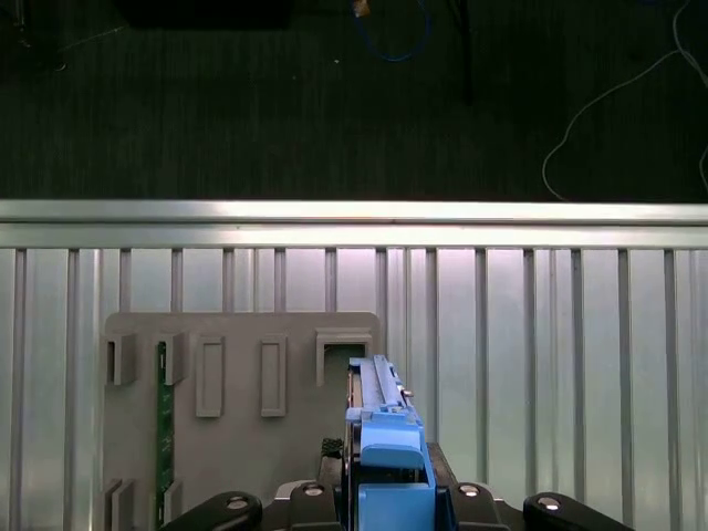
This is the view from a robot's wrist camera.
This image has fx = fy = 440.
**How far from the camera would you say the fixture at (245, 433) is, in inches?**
12.8 in

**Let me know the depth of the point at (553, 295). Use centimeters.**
35.4 cm

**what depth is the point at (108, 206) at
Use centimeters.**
33.5 cm

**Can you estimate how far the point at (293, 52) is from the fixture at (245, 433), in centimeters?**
110.2 cm

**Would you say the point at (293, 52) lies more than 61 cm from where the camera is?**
yes

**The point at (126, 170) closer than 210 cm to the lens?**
yes

